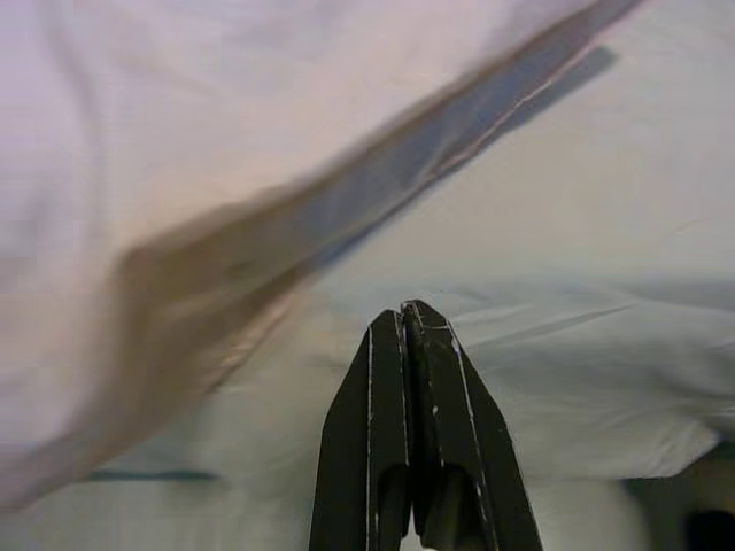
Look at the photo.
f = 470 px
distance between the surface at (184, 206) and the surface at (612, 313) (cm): 19.1
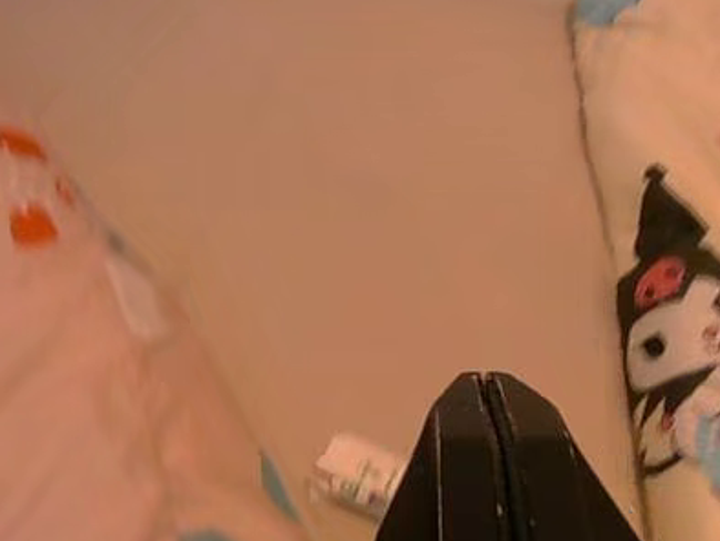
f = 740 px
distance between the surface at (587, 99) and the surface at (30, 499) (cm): 60.0
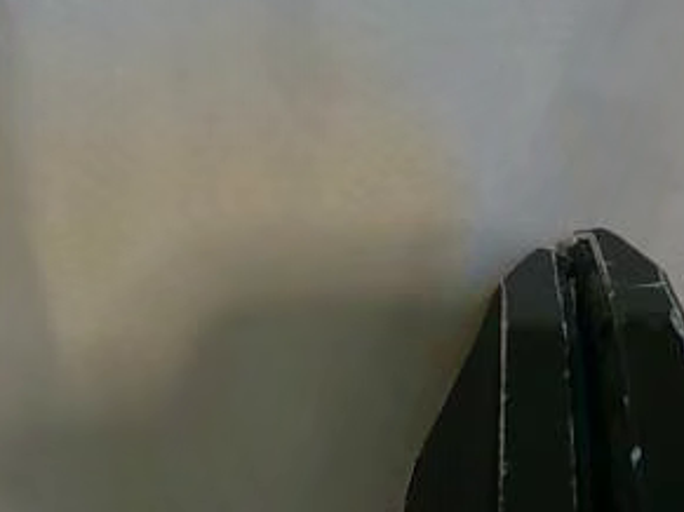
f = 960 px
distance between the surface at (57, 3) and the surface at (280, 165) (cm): 3.1
